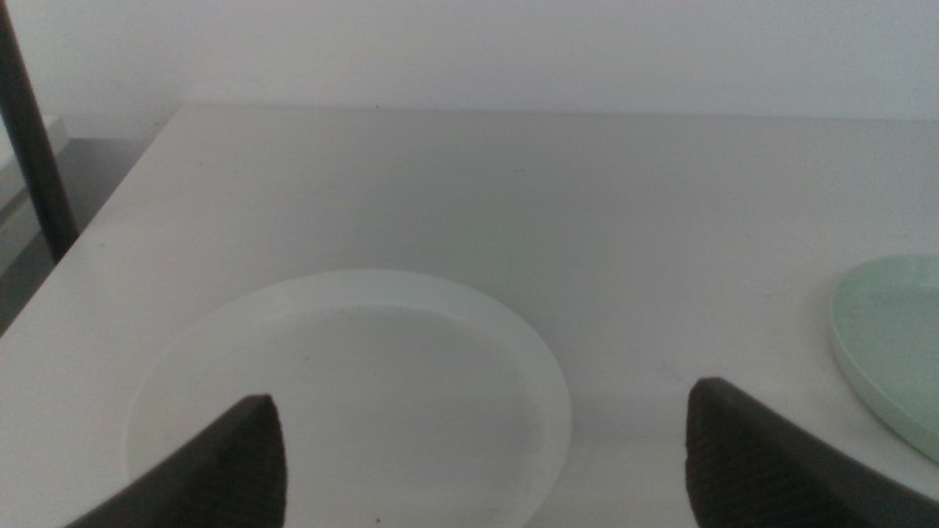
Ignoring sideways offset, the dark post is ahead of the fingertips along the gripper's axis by 28 centimeters.
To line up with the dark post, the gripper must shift left.
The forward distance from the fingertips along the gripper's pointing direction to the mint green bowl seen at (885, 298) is 28 centimeters.
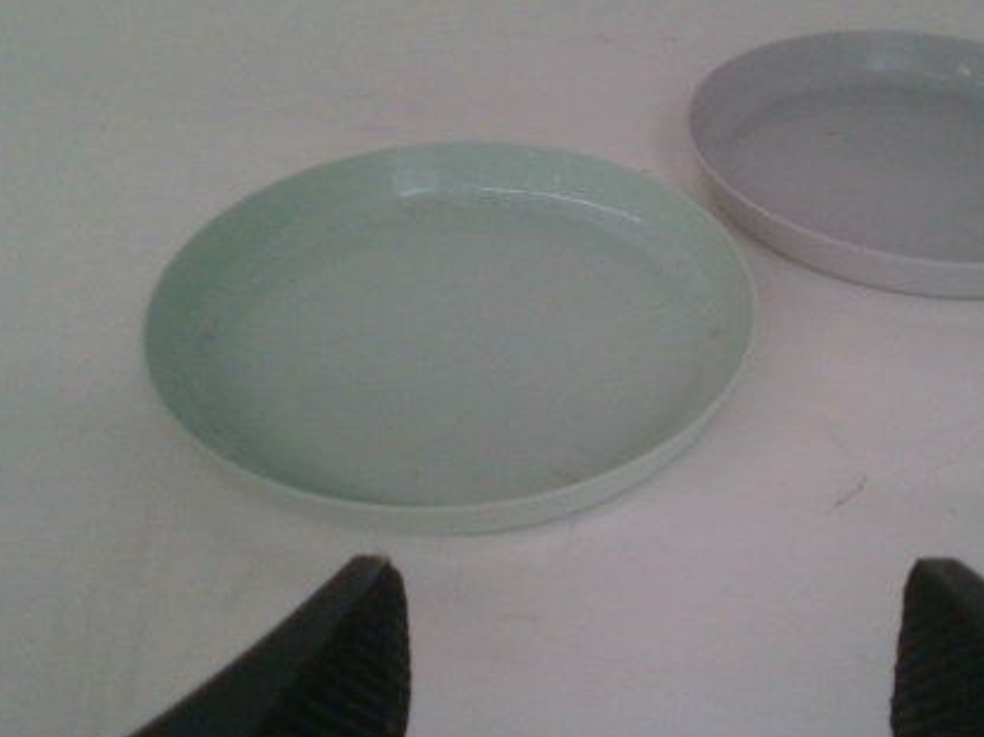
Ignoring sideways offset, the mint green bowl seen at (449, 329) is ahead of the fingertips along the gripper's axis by 23 centimeters.
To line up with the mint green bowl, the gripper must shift left.
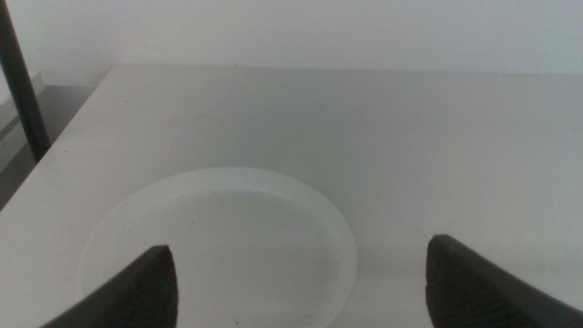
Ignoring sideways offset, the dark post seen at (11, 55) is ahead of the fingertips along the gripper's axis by 28 centimeters.
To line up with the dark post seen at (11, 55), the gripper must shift left.
